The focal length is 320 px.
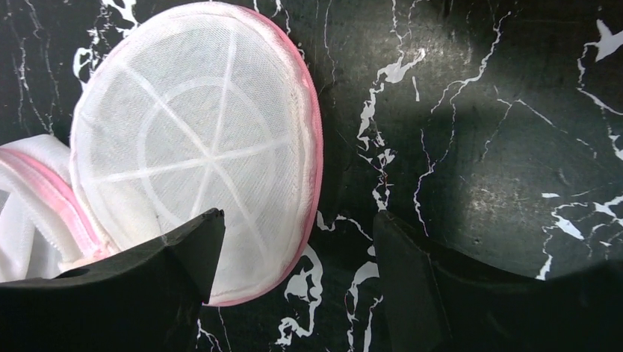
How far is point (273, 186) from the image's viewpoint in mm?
173

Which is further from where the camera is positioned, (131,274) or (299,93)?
(299,93)

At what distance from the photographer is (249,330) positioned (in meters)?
0.209

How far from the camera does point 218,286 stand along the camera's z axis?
0.563 ft

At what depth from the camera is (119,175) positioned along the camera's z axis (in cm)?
18.9

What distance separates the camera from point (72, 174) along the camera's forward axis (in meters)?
0.184

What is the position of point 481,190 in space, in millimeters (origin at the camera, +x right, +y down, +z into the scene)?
(78, 7, 147)

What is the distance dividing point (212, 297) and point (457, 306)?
138 millimetres

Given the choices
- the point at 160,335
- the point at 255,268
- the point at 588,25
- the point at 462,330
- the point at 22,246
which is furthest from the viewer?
the point at 22,246

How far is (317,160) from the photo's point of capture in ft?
0.464

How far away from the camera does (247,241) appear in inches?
6.85

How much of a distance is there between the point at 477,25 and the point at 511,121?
0.141ft

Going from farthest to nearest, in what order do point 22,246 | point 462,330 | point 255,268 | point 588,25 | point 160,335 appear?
1. point 22,246
2. point 255,268
3. point 588,25
4. point 160,335
5. point 462,330

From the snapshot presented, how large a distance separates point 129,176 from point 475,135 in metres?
0.187

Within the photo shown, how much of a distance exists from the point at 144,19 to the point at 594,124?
22.9 cm

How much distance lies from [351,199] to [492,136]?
7.1cm

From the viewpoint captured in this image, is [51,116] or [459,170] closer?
[459,170]

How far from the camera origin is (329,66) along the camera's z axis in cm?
15.8

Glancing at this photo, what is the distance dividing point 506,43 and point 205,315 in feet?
0.755

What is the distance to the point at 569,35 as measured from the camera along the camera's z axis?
0.125 m

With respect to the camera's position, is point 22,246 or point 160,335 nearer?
point 160,335

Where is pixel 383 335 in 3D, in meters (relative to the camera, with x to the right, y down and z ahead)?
(0.040, 0.089, 0.178)

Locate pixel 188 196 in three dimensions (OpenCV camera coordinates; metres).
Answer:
(-0.072, 0.012, 0.191)
